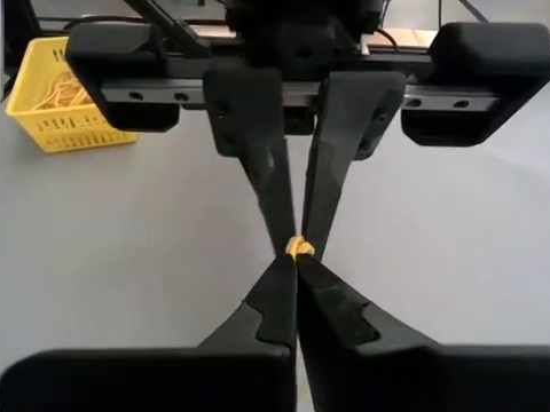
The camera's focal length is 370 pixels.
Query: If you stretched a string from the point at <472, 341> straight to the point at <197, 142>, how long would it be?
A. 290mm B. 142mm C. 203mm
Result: A
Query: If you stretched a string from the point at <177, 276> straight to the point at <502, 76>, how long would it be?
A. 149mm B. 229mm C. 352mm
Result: B
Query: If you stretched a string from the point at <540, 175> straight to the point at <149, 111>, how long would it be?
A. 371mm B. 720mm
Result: A
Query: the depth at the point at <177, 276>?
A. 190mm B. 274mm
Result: B
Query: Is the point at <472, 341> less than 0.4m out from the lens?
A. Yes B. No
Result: A
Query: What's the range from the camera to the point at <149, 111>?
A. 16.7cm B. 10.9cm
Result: A
